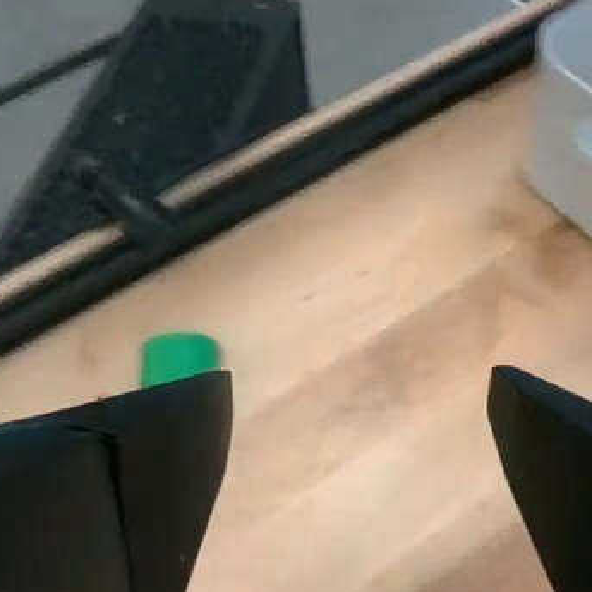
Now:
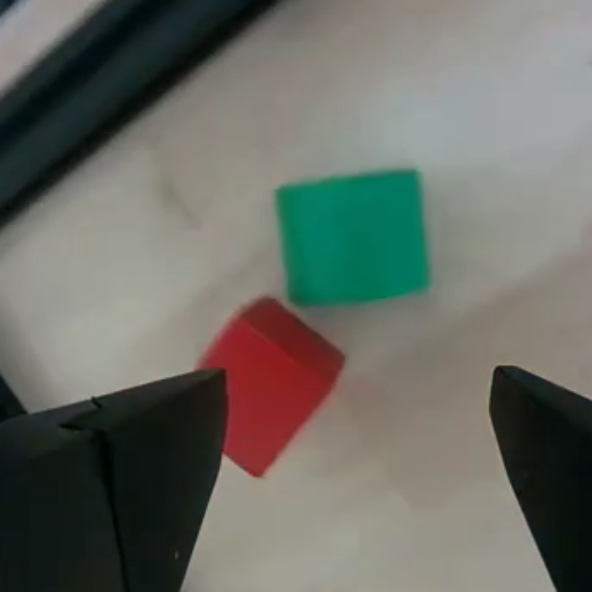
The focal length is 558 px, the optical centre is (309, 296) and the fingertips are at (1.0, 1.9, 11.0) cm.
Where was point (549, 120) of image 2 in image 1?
[284, 322]
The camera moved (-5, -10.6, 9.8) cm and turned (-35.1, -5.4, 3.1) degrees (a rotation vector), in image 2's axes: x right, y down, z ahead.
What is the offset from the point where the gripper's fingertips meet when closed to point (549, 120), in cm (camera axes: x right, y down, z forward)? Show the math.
Match in image 1: (284, 322)
Lens distortion: small
Corrected for the turn = (284, 322) rotated by (35.1, 5.4, -3.1) degrees = (330, -59)
Parallax in x = 330 − 549 = -219 px
Pixels from centre = 330 − 309 = 21 px
Depth = (focal length × move right − pixels from centre × move ahead) ÷ parallax = (558 × (-5) − 21 × 9.8) ÷ (-219) = (-2790 − 205.8) ÷ (-219) = -2995.8 ÷ (-219) = 13.7 cm
Right of the camera = (x − centre x) × depth ÷ focal length = (549 − 309) × 13.7 ÷ 558 = 5.9 cm
Down from the camera = (y − centre y) × depth ÷ focal length = (120 − 296) × 13.7 ÷ 558 = -4.3 cm
From the fingertips = (right, down, depth) − fingertips = (5.9, -4.3, 13.7) − (1.0, 1.9, 11.0) = (4.9, -6.2, 2.7) cm
Would closing now pinch that exact spot? no
